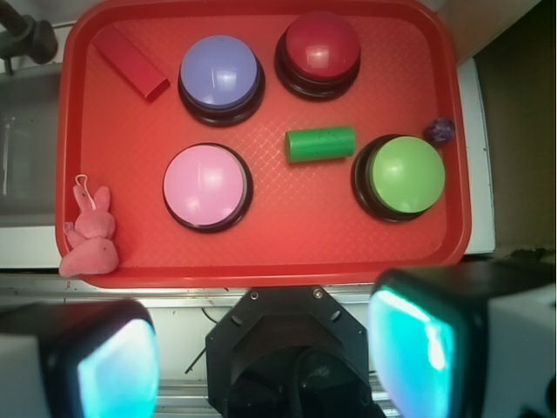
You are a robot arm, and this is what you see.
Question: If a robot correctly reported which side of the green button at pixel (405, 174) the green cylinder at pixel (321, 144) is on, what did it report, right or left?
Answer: Left.

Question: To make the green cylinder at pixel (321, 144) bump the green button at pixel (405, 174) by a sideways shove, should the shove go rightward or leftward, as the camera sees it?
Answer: Rightward.

